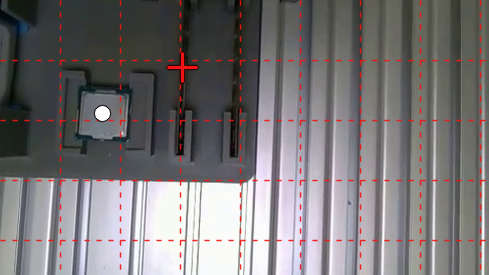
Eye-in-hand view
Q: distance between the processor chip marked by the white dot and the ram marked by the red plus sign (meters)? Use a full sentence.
The processor chip marked by the white dot and the ram marked by the red plus sign are 0.062 m apart.
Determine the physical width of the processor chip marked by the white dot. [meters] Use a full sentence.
Edge to edge, the processor chip marked by the white dot spans 0.035 m.
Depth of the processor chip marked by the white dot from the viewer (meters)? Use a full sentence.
The depth of the processor chip marked by the white dot is 0.269 m.
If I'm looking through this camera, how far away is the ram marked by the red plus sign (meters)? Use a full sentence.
The camera is separated from the ram marked by the red plus sign by 0.280 m.
